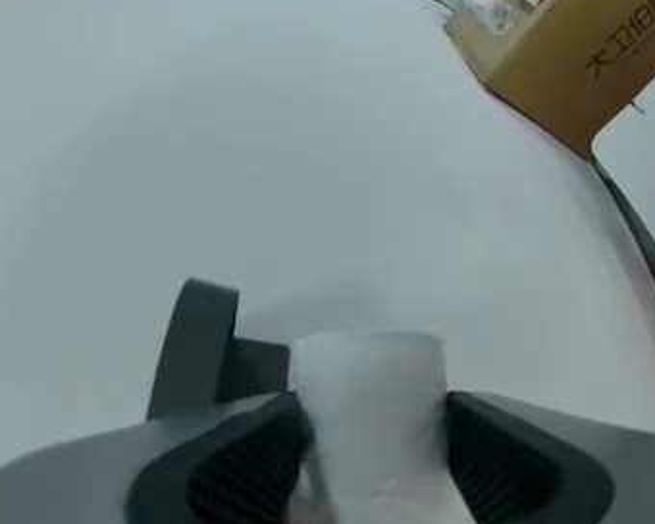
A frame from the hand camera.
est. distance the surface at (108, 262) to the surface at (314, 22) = 575 mm.
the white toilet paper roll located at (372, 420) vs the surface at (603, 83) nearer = The white toilet paper roll located at (372, 420).
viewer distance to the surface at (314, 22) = 476 mm.
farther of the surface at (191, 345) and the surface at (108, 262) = The surface at (108, 262).
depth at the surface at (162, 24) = 319 mm.
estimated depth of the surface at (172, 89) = 261 mm.
